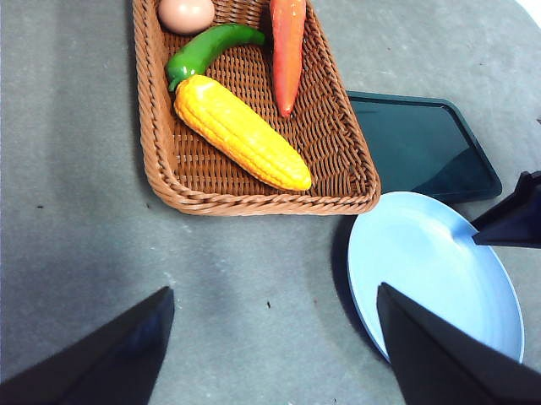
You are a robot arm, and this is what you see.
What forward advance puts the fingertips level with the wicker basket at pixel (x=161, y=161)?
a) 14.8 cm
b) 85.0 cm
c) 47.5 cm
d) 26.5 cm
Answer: a)
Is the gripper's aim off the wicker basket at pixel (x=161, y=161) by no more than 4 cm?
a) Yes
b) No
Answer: b)
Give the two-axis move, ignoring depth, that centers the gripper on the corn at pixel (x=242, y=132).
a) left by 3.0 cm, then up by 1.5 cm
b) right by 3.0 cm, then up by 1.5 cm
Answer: a)
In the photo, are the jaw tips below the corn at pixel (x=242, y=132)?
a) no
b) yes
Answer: b)
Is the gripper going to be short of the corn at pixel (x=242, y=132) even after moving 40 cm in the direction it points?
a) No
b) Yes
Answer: a)
